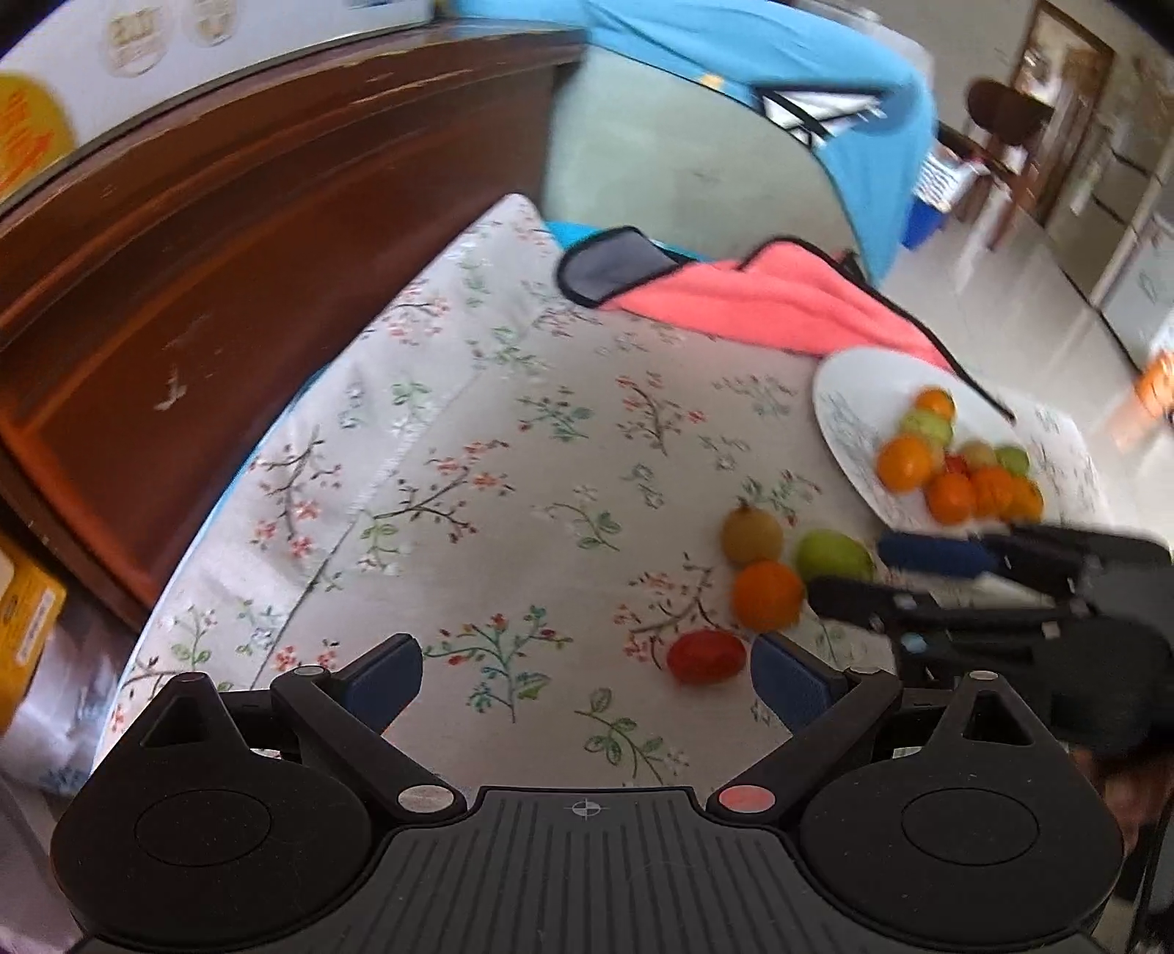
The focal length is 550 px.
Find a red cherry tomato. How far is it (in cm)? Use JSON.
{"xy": [706, 657], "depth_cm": 19.7}
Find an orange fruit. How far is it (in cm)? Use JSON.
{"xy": [907, 461], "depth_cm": 25.6}
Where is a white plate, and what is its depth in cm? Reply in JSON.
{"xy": [862, 392], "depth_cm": 32.6}
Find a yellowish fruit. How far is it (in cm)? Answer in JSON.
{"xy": [752, 534], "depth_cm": 22.7}
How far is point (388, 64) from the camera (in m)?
0.17
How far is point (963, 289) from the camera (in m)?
1.36
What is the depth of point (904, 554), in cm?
21.0
